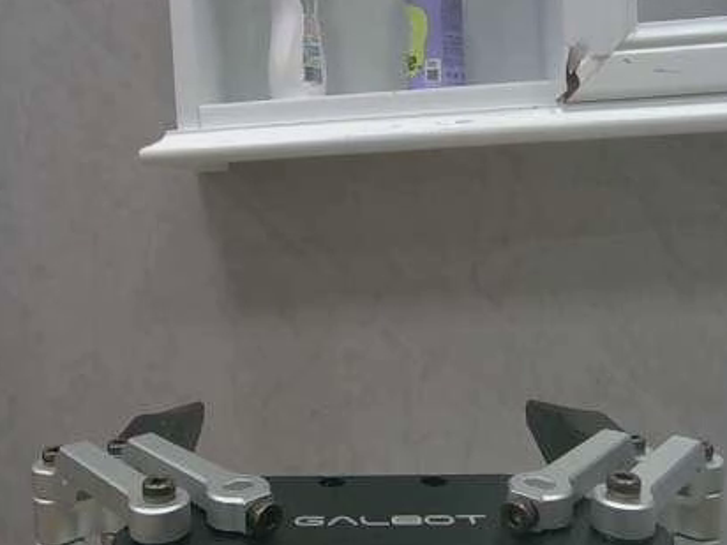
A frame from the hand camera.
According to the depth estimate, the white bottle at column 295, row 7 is 390 mm from the camera.
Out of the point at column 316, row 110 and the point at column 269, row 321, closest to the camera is the point at column 316, row 110.
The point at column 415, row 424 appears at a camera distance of 466 mm.
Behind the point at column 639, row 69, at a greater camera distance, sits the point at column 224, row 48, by 84 mm.
